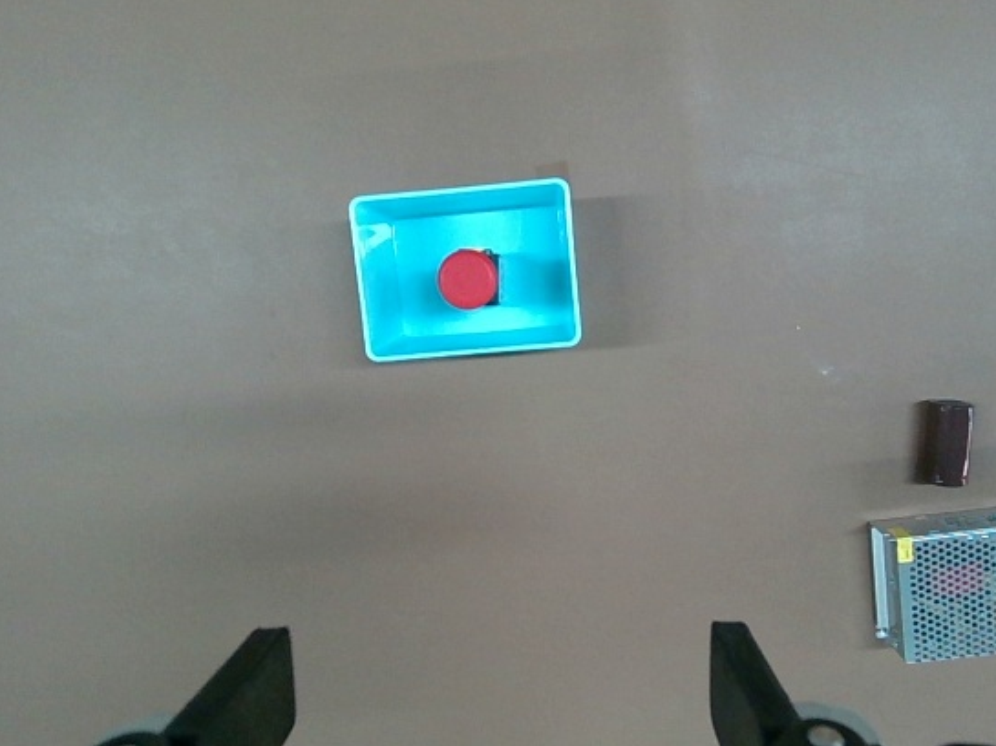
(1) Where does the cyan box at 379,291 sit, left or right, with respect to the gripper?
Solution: left
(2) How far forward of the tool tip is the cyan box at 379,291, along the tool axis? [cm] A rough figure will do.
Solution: About 34 centimetres.
